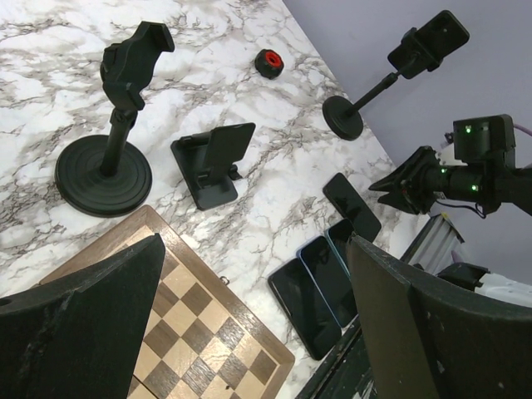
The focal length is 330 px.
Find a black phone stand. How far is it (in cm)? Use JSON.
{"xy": [217, 145], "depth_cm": 41.2}
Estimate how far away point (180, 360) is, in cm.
36.6
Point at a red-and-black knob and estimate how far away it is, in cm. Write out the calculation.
Pixel: (268, 62)
Endpoints: (258, 53), (279, 74)
Size in the image = √((279 - 258)² + (74 - 53)²) = 30 px
Actual size ≈ 5.6 cm
Distance from the camera = focal length · actual size / size in the image = 330 · 5.6 / 30 = 61.6 cm
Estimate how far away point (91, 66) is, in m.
0.468
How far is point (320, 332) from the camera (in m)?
0.499
